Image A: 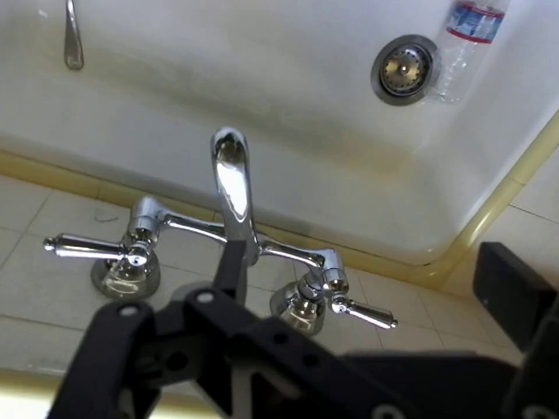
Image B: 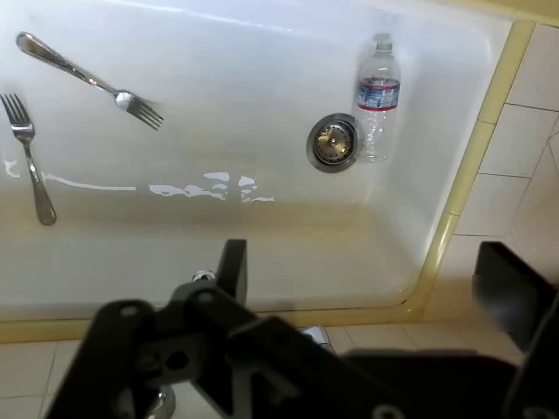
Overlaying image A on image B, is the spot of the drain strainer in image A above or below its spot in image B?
above
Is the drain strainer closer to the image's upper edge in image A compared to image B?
yes
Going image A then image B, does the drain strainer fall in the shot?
yes
